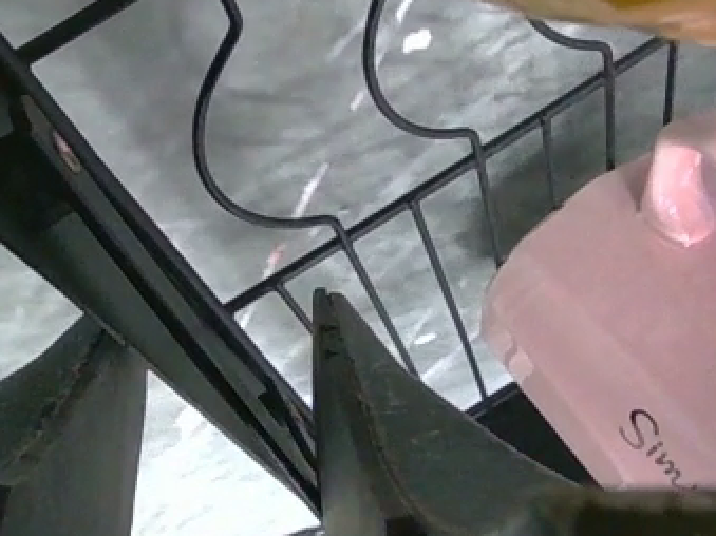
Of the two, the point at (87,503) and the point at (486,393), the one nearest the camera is the point at (87,503).
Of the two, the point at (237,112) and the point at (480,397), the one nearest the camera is the point at (237,112).
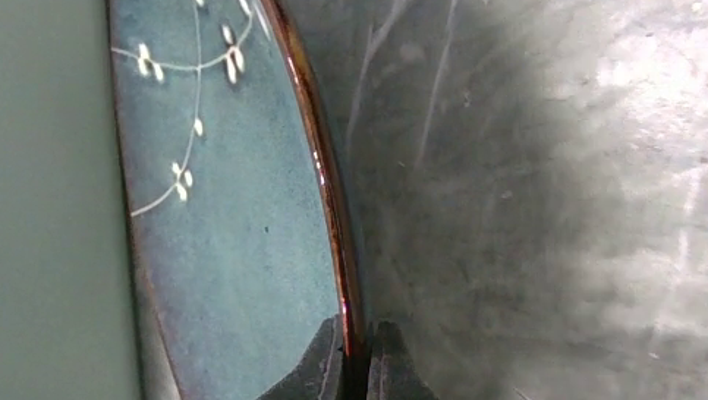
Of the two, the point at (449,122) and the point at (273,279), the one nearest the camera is the point at (449,122).
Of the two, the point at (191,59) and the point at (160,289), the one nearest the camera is the point at (191,59).
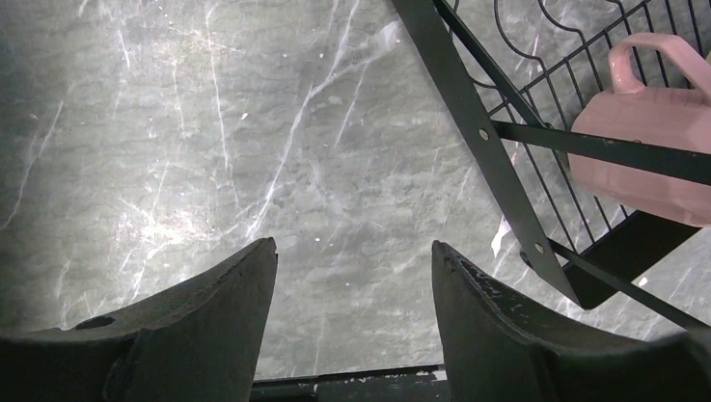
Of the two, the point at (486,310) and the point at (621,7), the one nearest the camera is the point at (486,310).
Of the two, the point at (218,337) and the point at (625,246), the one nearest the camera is the point at (218,337).
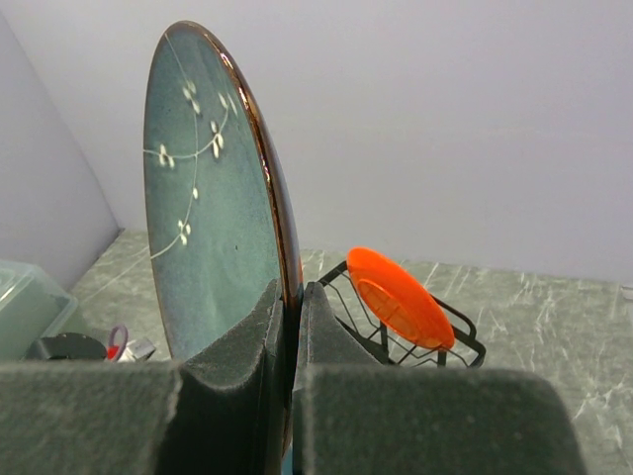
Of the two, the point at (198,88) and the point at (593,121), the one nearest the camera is the point at (198,88).
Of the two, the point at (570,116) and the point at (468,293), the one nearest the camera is the point at (570,116).
